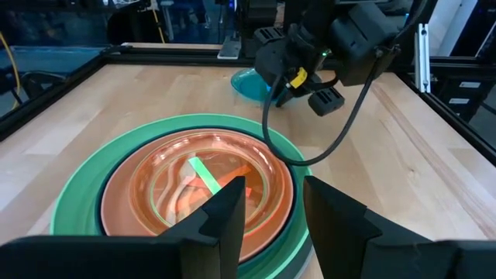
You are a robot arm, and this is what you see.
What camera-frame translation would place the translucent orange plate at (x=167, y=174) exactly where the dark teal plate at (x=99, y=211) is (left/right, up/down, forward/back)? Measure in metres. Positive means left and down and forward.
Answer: 0.040, 0.024, -0.061
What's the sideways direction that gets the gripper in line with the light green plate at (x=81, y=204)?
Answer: left
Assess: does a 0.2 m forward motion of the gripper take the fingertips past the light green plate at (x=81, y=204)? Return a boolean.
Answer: true
